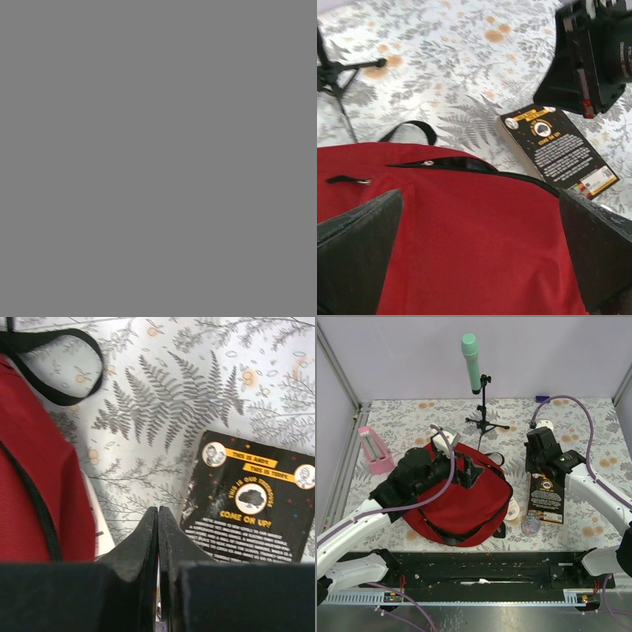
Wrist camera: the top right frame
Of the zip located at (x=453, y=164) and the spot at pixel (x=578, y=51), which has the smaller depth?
Going with the spot at pixel (x=578, y=51).
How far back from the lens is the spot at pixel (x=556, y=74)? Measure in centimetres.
Approximately 28.9 centimetres.
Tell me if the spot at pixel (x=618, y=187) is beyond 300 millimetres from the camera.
yes
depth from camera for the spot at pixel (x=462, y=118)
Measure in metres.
It's 0.498 metres away.
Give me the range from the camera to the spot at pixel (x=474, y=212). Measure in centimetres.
I'd estimate 31.4 centimetres.
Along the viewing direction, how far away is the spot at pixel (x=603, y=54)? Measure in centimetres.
23.2 centimetres.
